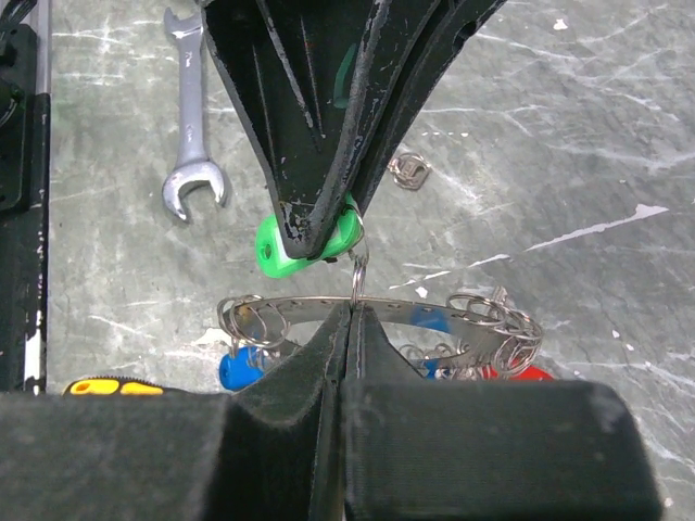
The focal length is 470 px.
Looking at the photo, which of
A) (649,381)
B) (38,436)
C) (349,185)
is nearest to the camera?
(38,436)

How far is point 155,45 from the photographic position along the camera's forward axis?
0.428 meters

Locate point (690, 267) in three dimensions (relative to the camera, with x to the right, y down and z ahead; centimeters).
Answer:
(22.1, 0.5, 29.0)

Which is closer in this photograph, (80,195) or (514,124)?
(514,124)

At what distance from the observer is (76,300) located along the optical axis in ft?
1.118

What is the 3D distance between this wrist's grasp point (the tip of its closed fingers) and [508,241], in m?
0.197

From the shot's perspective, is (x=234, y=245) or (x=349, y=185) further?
(x=234, y=245)

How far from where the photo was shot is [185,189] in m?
0.359

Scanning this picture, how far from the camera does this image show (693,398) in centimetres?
26.1

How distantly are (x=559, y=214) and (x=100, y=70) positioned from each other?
404mm

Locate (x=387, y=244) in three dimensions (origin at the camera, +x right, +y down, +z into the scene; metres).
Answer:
(0.028, -0.011, 0.324)

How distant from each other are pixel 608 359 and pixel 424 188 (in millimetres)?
164

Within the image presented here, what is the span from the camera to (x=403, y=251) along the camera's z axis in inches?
12.63

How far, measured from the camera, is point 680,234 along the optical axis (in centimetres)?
29.8

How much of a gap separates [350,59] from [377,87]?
1.3 centimetres

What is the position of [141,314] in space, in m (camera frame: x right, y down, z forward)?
(-0.140, 0.037, 0.329)

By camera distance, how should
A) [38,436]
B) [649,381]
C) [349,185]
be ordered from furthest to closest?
[649,381] → [349,185] → [38,436]

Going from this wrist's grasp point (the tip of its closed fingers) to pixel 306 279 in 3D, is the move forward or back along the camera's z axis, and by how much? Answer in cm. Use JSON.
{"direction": "forward", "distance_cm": 17.3}

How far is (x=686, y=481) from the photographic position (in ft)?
0.810

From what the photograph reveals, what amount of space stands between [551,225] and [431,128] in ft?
0.376

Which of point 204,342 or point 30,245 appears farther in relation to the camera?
point 30,245

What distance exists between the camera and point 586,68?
1.174 feet

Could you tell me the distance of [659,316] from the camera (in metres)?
0.281

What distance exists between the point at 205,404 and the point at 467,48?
408mm

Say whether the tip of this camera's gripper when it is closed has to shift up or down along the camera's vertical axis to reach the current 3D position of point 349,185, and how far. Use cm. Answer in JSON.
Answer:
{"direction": "up", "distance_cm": 4.0}

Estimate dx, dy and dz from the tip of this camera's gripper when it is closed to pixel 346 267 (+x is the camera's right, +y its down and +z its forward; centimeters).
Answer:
(-0.3, -1.3, 17.2)

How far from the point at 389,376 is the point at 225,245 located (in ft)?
0.898
